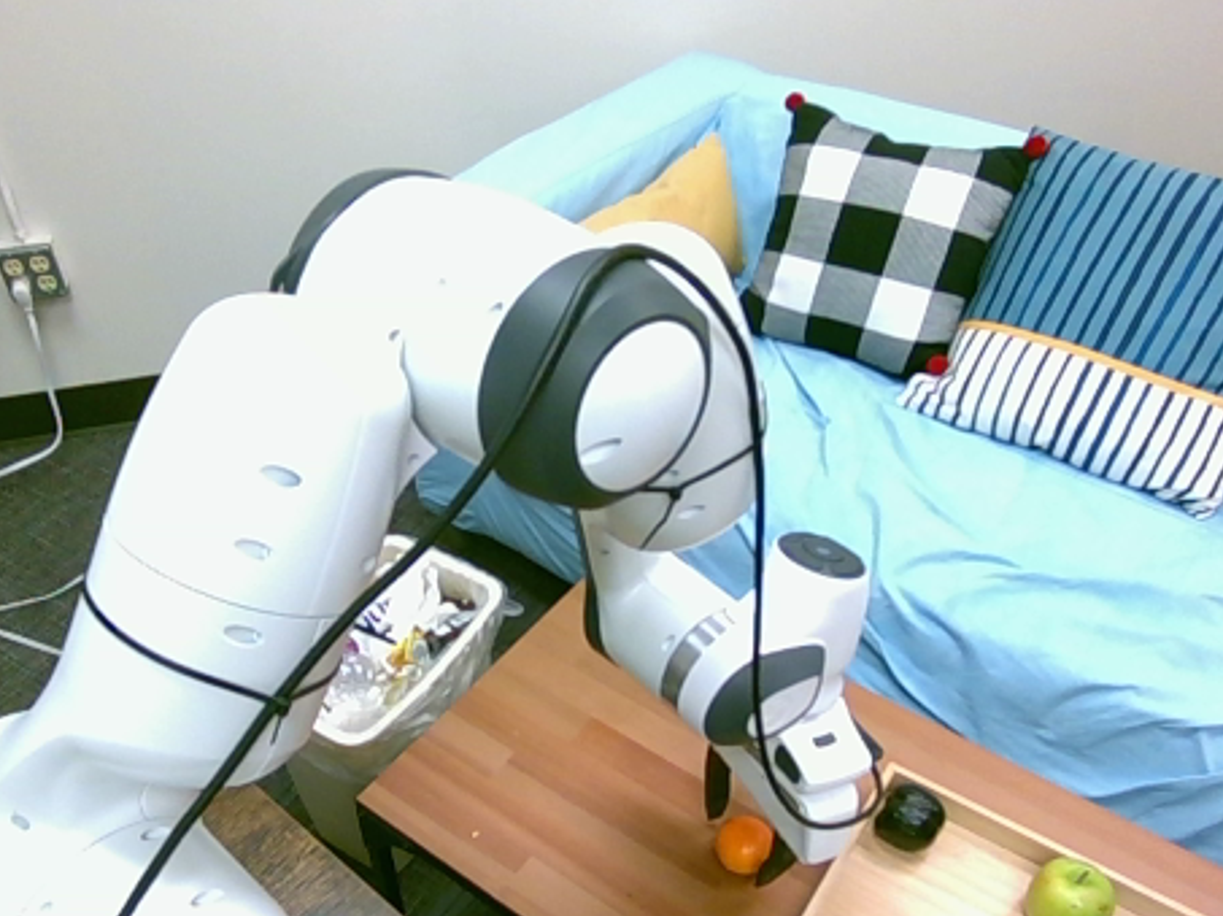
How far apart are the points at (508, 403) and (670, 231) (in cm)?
17.7
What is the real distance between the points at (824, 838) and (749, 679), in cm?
19.4
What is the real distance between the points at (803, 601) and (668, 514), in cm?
22.5
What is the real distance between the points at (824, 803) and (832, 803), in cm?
0.7
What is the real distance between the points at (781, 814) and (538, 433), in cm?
58.0
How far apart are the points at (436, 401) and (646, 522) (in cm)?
18.8
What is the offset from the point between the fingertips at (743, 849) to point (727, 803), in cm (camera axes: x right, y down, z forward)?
-1.2, -4.0, 1.7
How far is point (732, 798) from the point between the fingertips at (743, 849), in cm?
4.9
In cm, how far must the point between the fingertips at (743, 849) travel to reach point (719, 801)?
5.0
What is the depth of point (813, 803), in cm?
84.1
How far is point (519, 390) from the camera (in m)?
0.408
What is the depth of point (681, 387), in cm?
42.2
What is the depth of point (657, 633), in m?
0.789
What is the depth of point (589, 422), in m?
0.409
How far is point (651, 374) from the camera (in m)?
0.410
